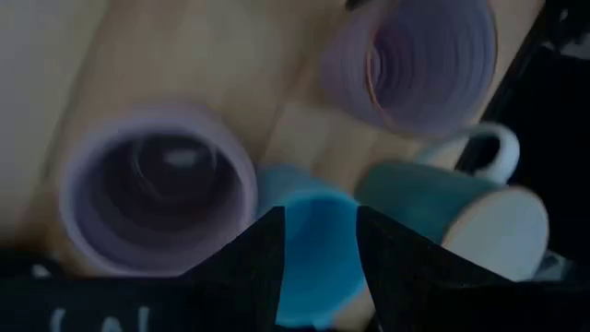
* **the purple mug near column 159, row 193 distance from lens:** 0.233 meters
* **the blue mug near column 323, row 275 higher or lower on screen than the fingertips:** Lower
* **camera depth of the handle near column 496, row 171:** 0.201 meters
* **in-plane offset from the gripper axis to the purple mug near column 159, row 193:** Left: 0.118 meters / down: 0.042 meters
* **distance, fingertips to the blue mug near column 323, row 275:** 0.118 meters
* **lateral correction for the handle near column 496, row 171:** Right
